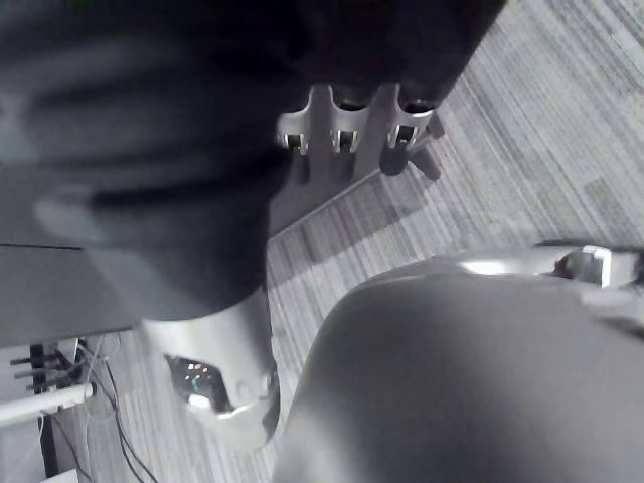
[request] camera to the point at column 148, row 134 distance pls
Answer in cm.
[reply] 4 cm
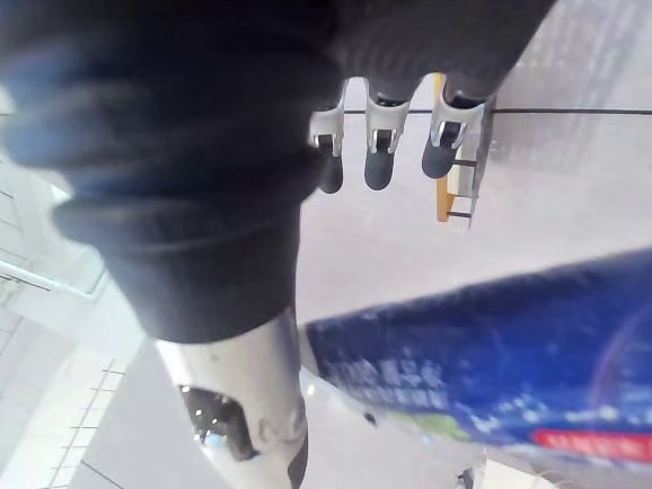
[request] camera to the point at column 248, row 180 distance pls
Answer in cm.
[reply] 6 cm
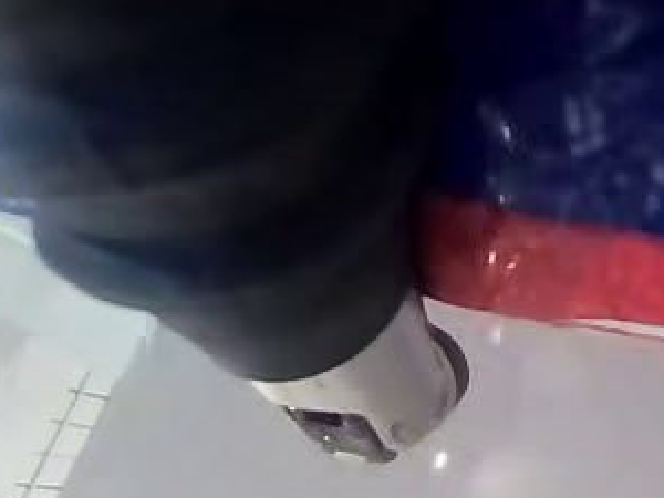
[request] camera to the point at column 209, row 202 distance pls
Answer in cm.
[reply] 7 cm
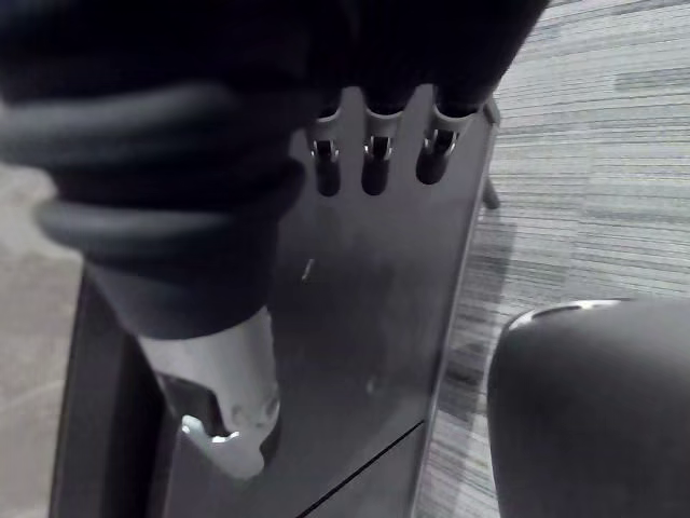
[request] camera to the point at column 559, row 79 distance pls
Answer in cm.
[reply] 61 cm
